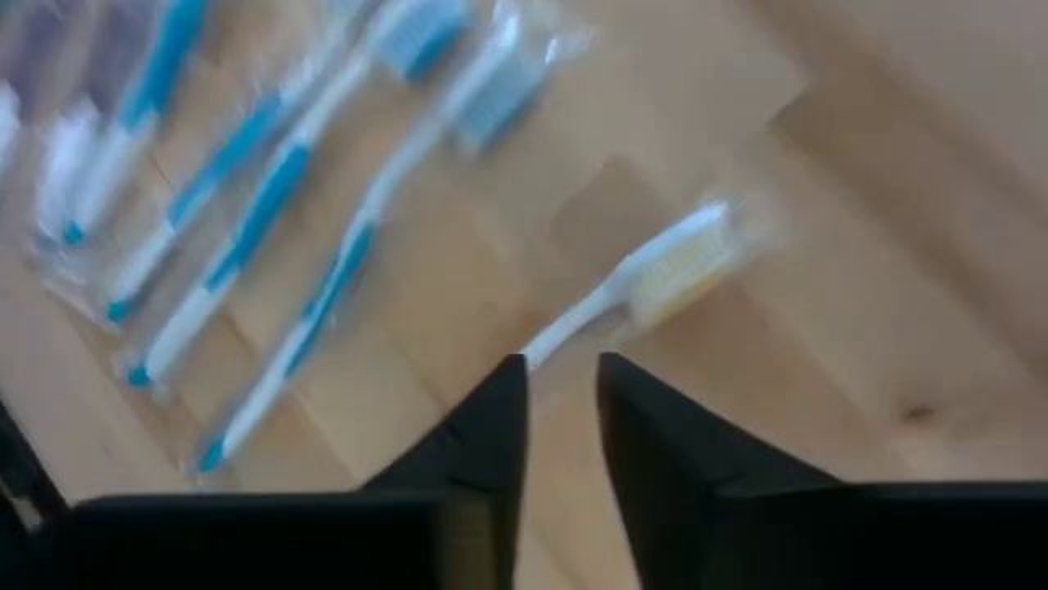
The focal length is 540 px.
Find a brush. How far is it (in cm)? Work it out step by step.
Pixel: (128, 136)
Edges: (119, 113), (156, 132)
Apparent size = sqrt((156 - 119)^2 + (132 - 113)^2) = 42 px
Physical size: about 1.5 cm
Depth = focal length * physical size / apparent size = 540 * 1.5 / 42 = 19.3 cm
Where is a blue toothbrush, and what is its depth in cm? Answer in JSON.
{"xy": [496, 84], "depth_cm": 14.5}
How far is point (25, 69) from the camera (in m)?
0.209
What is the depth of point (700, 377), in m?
0.138
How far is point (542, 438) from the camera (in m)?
0.154
